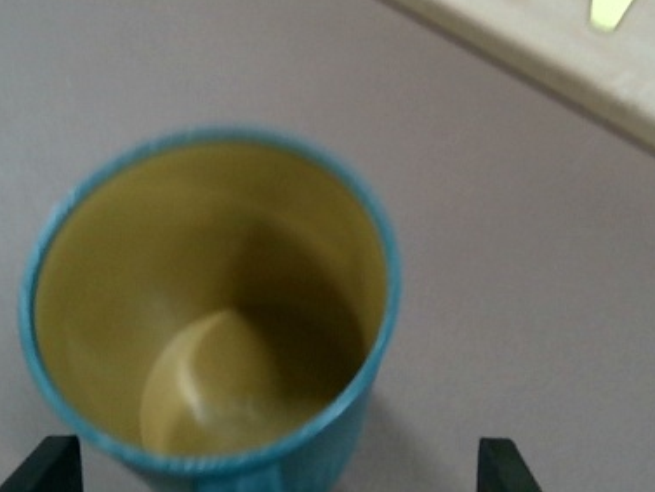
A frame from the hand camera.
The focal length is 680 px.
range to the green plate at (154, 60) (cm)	can't see any green plate
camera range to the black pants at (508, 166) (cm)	no black pants in this image
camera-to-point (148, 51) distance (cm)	31.8
